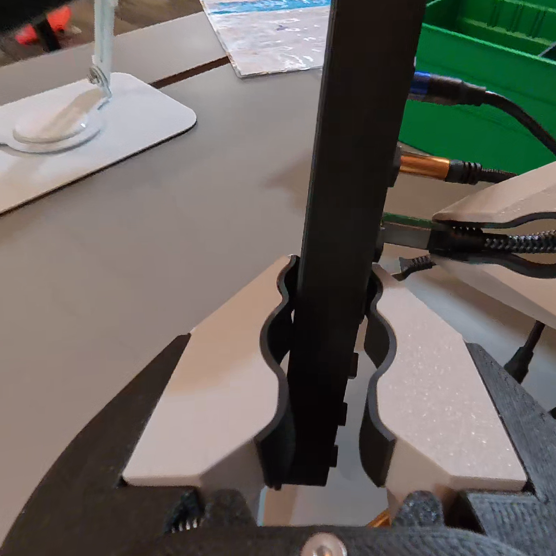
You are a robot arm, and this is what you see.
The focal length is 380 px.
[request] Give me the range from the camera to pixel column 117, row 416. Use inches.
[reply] 3.1
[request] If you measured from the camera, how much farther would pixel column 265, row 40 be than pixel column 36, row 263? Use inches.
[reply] 9.7
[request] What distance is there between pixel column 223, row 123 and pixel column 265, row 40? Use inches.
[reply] 8.5
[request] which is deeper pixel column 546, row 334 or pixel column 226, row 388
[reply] pixel column 546, row 334
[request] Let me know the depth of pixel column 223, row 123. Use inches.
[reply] 16.0
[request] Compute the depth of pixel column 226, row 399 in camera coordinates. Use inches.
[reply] 3.1
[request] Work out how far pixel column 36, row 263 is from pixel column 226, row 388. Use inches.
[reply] 10.5
